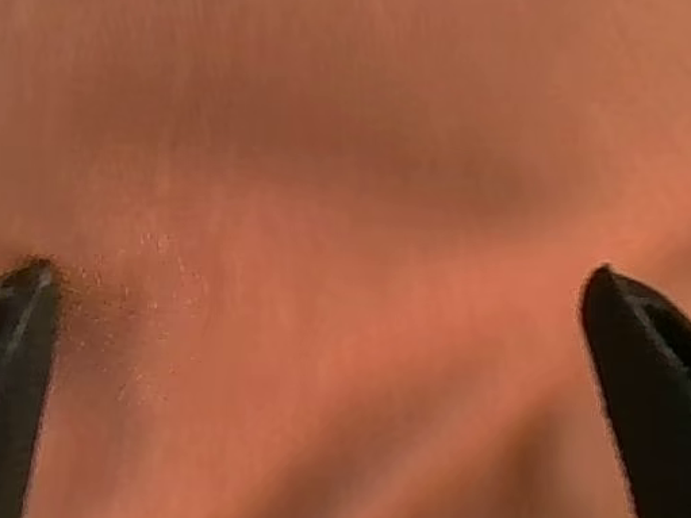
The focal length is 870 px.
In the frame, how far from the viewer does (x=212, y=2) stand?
141 mm

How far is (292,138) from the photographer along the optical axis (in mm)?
154

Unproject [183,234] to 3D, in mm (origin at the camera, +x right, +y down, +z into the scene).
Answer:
(-29, -4, 153)

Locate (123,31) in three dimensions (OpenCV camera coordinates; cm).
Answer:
(-3.7, -3.7, 14.1)

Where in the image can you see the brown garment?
(326, 72)

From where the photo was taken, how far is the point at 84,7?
0.140 m

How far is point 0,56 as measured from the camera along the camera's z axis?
135 mm

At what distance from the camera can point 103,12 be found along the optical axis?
0.140 m

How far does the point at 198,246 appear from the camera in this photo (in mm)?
154

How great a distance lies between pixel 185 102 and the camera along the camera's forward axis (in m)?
0.148

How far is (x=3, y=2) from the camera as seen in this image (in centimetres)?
13.6
